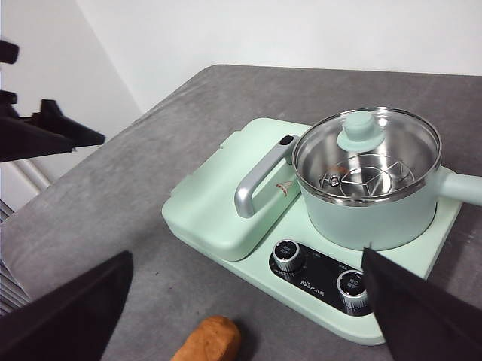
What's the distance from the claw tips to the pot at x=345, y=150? 12.1 in
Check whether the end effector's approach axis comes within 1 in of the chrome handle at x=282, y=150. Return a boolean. false
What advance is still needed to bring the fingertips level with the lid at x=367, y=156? 10.2 in
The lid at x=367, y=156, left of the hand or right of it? right
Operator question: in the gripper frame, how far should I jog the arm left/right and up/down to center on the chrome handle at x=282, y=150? right 1.8 in; down 2.2 in
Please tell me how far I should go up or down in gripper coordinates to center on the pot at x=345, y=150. down 1.6 in
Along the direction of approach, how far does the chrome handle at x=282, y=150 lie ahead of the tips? 13.2 in
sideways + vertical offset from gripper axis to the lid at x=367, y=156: right 5.2 in; down 1.6 in
